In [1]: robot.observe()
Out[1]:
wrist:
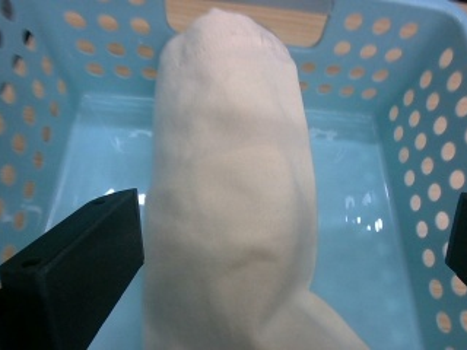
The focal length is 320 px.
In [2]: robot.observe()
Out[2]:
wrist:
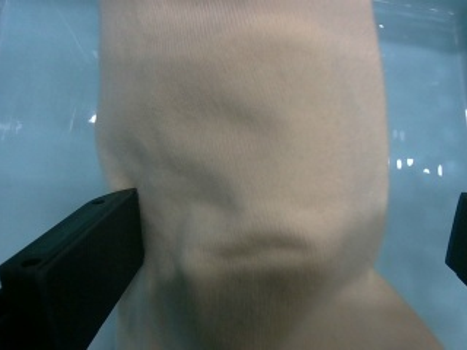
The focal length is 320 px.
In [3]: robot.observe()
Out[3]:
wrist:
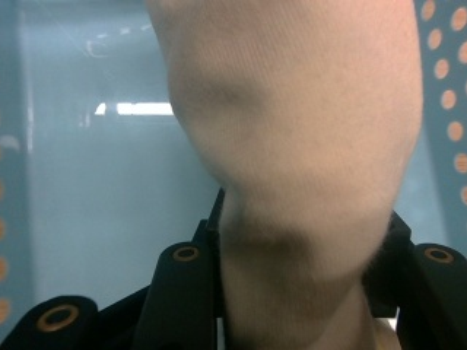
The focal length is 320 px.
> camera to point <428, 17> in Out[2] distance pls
Approx. 13.6 cm.
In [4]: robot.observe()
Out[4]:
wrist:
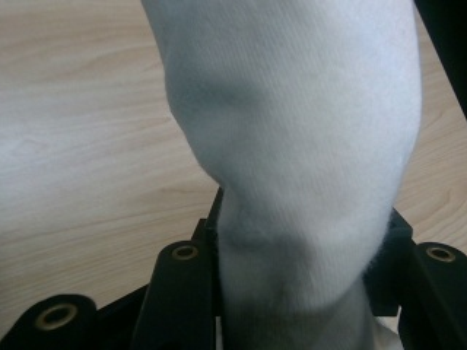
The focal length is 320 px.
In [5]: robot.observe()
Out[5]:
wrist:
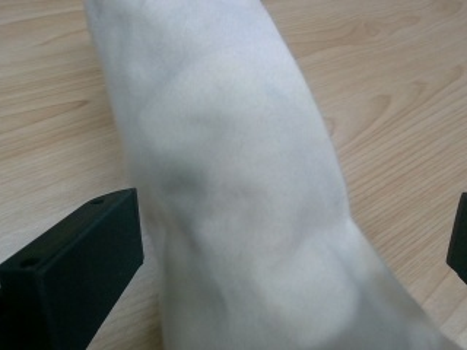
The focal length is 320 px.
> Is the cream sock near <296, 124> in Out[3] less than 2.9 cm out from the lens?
No.
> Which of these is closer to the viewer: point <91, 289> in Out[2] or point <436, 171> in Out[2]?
Point <91, 289> in Out[2].
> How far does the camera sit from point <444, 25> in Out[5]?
Approx. 24.7 cm.
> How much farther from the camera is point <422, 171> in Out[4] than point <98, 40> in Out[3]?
19.1 cm.
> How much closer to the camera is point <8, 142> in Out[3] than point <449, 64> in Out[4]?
32.5 cm.
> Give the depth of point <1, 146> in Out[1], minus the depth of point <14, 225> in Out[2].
2.4 cm.
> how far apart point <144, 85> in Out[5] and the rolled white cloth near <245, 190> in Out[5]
Approx. 4.8 cm.
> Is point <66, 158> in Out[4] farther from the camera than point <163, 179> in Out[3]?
Yes.
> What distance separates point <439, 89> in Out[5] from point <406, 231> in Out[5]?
Approx. 11.8 cm.
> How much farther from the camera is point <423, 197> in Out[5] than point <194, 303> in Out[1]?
5.1 cm.
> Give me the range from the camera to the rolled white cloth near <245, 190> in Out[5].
Approx. 7.9 cm.
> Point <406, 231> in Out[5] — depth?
Approx. 14.9 cm.
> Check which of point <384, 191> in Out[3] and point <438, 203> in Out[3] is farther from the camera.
Point <438, 203> in Out[3].
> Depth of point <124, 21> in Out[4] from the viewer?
Approx. 27.9 cm.
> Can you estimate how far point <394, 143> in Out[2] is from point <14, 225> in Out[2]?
Approx. 14.3 cm.
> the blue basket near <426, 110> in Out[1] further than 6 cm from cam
Yes.
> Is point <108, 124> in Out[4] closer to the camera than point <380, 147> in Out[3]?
No.
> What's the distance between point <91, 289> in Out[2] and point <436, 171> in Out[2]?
Approx. 12.8 cm.
